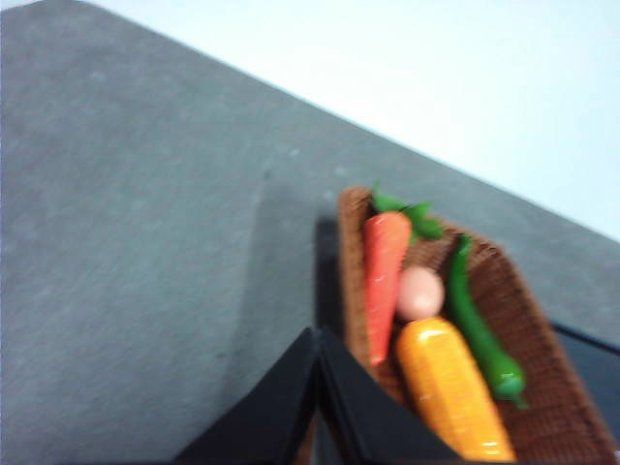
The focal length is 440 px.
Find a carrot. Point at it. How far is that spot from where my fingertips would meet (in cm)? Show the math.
Where the fingertips would meet: pixel (320, 338), depth ≈ 12.3 cm
Carrot: pixel (385, 272), depth ≈ 36.0 cm
Ahead = object depth − fingertip depth = 36.0 − 12.3 = 23.7 cm
Right of the fingertips ≈ 5.5 cm
Down from the fingertips ≈ 0.3 cm
Total distance = √(ahead² + right² + down²) = √(23.7² + 5.5² + 0.3²) = 24.3 cm
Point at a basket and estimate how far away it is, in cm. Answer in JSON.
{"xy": [538, 379], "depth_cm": 35.1}
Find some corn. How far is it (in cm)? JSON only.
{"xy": [450, 388], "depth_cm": 28.7}
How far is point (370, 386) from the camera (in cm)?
8.9
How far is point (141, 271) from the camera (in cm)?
32.1
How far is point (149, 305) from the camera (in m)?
0.302
